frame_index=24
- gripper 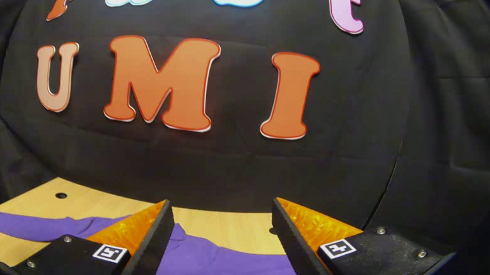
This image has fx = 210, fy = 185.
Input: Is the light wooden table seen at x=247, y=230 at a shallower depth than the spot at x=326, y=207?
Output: Yep.
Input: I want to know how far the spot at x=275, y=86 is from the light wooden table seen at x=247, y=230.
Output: 54.8 cm.
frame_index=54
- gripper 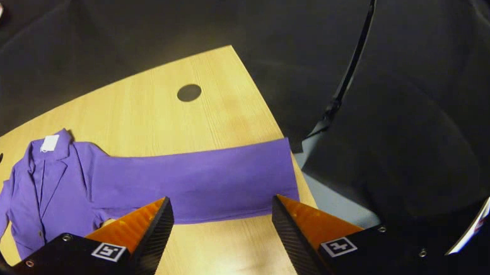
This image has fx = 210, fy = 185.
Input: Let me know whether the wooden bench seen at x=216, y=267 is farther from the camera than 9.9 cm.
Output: Yep.
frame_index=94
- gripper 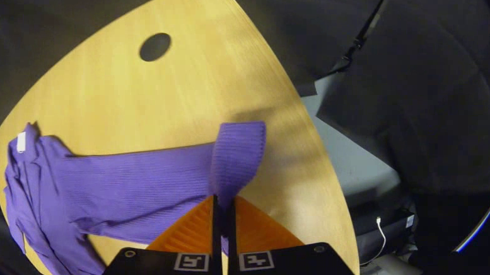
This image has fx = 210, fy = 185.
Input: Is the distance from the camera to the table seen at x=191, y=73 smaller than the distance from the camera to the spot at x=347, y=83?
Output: Yep.
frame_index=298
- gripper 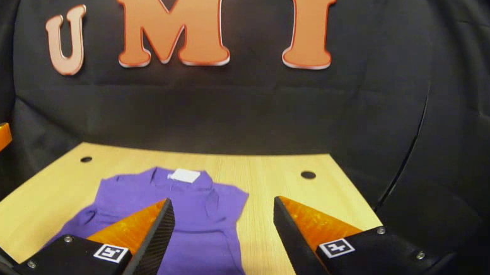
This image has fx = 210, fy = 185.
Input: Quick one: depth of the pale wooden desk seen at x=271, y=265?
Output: 31.4 cm.
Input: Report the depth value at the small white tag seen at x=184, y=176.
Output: 60.6 cm.
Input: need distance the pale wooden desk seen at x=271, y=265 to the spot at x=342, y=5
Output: 75.4 cm.
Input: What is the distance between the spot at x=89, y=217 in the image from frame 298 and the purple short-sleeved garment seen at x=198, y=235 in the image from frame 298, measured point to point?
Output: 26.2 cm.
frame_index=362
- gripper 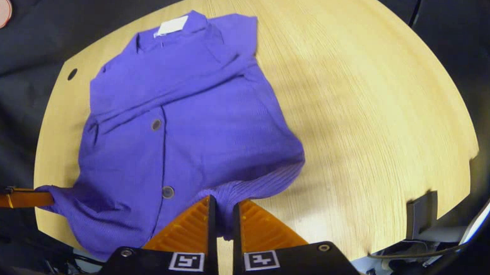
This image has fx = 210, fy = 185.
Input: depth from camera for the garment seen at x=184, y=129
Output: 29.0 cm.
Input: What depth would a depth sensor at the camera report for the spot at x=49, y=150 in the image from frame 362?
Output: 37.1 cm.
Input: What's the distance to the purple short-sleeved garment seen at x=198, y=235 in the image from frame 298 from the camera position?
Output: 37.6 cm.
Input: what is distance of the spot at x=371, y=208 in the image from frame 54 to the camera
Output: 90.1 cm.
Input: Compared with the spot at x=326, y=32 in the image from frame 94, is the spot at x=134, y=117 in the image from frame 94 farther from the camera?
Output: Nope.
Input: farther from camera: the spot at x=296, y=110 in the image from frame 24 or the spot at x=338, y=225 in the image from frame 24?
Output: The spot at x=296, y=110 in the image from frame 24.
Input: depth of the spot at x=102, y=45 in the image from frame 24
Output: 46.4 cm.
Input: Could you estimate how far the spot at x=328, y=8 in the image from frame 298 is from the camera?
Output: 43.4 cm.
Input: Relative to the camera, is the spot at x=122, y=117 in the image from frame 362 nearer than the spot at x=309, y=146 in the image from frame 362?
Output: Nope.
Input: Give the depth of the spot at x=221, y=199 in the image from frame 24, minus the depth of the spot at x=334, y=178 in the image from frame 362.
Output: 48.7 cm.
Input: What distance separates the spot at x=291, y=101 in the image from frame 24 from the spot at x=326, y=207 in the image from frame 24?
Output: 54.8 cm.
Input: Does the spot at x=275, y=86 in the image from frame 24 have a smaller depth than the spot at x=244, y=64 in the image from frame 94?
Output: Nope.
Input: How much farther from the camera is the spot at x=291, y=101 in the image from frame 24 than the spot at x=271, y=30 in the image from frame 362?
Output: 24.2 cm.
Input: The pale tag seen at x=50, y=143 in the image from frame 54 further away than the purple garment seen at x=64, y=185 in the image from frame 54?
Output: Yep.
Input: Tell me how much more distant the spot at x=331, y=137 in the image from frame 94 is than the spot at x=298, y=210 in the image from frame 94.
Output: 81.9 cm.
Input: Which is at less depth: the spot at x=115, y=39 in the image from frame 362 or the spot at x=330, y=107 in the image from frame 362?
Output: The spot at x=330, y=107 in the image from frame 362.
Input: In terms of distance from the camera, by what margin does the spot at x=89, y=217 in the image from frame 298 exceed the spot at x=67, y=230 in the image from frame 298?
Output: 6.6 cm.
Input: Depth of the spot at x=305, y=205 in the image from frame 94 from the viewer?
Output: 18.9 cm.
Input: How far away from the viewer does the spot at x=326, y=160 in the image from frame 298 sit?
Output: 75.1 cm.
